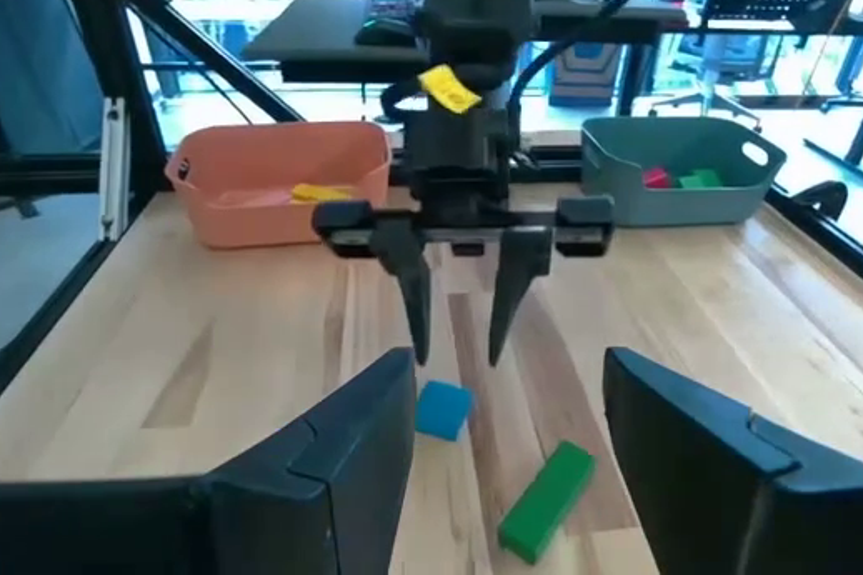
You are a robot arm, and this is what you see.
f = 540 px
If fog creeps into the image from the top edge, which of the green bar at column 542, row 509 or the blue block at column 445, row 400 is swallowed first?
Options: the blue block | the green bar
the blue block
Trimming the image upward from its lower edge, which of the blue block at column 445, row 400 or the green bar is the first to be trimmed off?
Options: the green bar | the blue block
the green bar
